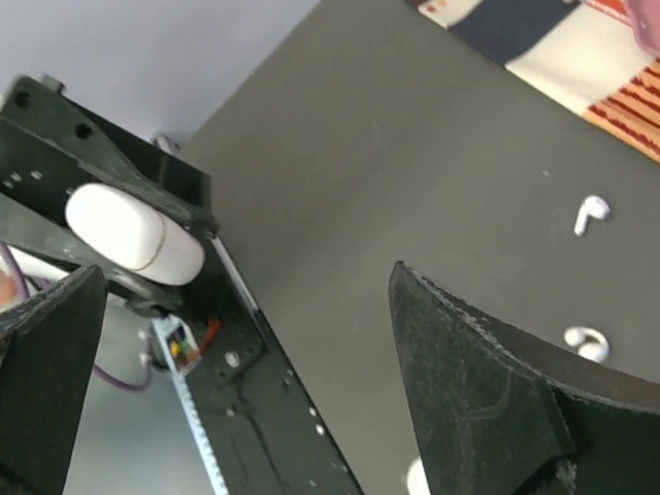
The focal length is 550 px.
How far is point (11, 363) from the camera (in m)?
0.091
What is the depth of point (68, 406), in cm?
11.9
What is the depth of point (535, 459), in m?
0.073
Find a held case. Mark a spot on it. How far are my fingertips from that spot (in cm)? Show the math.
Where the fingertips would meet: at (247, 277), depth ≈ 14.9 cm
Held case: at (129, 234), depth ≈ 18.7 cm
Forward = object depth - fingertip depth = 18.7 - 14.9 = 3.8 cm
Right of the fingertips ≈ -4.1 cm
Down from the fingertips ≈ -1.0 cm
Total distance = sqrt(forward^2 + right^2 + down^2) = sqrt(3.8^2 + (-4.1)^2 + (-1.0)^2) = 5.7 cm
